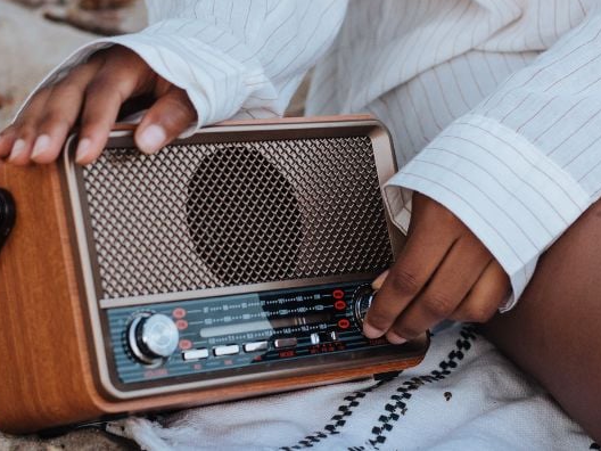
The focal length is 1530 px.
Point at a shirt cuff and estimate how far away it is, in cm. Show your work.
Pixel: (186, 65)
Endpoints: (74, 51), (272, 85)
Span in pixels = √((272 − 74)² + (85 − 51)²) = 201 px
Physical span ≈ 13.2 cm
Depth = focal length × physical span / span in pixels = 1530 × 13.2 / 201 = 100.5 cm
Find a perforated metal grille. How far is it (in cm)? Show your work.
Pixel: (236, 214)
Endpoints: (90, 223), (381, 205)
Span in pixels = √((381 − 90)² + (223 − 205)²) = 292 px
Physical span ≈ 19.1 cm
Depth = focal length × physical span / span in pixels = 1530 × 19.1 / 292 = 100.1 cm
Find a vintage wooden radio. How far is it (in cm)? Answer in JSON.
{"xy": [178, 270], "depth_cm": 97.2}
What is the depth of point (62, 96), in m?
0.956
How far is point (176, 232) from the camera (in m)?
0.975
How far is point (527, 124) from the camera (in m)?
1.004
